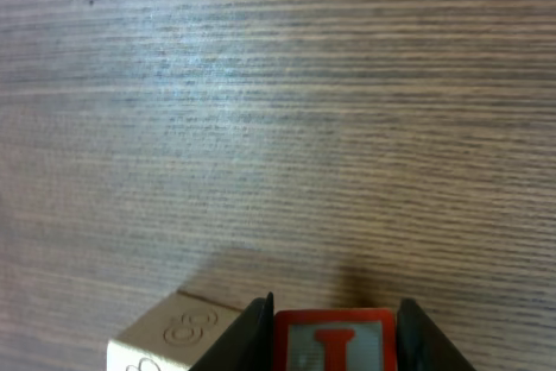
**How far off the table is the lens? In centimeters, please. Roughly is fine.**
It's 11 cm up.

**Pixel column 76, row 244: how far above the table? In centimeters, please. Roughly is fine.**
Its height is 0 cm.

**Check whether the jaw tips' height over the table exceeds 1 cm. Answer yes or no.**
Yes

